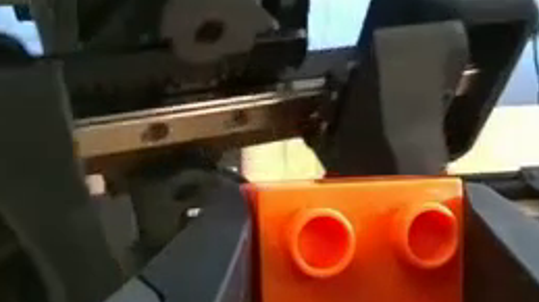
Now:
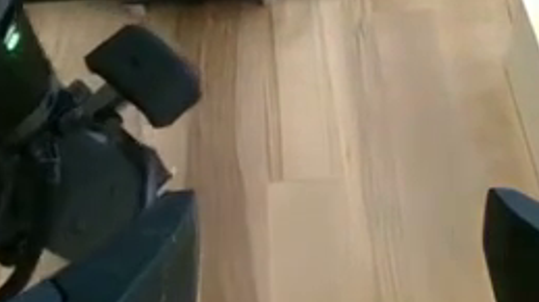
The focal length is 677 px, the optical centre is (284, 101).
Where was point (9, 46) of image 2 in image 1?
moved
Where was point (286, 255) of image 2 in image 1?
out of view
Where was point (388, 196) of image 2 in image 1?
out of view
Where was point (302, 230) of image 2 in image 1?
out of view
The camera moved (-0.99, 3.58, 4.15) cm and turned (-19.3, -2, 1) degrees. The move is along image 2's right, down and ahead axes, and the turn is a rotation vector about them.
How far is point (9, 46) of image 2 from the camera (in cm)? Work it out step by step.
In image 1: it moved, so can't triangulate
Depth by eye ≈ 21.2 cm
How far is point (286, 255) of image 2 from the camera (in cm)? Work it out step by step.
In image 1: out of view, so can't triangulate
Depth by eye ≈ 43.6 cm
